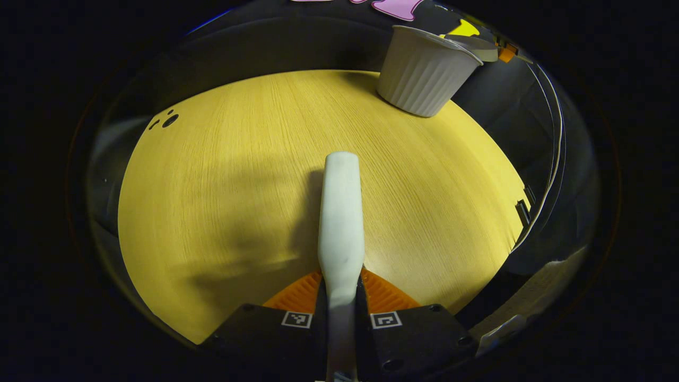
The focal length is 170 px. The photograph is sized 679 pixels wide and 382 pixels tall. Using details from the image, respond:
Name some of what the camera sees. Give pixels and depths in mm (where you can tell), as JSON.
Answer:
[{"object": "white ribbed garbage bin", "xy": [424, 71]}, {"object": "yellow wooden table", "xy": [223, 185], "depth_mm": 173}, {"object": "white broom handle", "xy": [340, 212], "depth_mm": 126}]

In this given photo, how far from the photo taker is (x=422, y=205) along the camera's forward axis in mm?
210

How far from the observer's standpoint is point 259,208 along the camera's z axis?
17.2 cm

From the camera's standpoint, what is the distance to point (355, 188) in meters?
0.14

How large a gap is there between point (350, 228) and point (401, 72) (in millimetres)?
336

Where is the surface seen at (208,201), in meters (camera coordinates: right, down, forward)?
(-0.158, 0.009, 0.161)

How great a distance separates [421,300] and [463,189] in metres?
0.21

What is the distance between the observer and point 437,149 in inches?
10.60

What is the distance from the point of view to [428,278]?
0.17m

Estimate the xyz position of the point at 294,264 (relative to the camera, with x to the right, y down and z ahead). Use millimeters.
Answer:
(-46, 80, 155)

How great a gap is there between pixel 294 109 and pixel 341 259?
27.0 centimetres

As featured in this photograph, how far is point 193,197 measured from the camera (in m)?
0.16

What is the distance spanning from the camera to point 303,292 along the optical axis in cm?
9.8

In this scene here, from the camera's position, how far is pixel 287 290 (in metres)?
0.10

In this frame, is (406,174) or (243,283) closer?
(243,283)

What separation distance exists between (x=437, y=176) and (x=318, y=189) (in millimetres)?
190

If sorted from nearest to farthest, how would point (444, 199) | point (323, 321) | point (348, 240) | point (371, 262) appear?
point (323, 321), point (348, 240), point (371, 262), point (444, 199)

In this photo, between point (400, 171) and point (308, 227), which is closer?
point (308, 227)
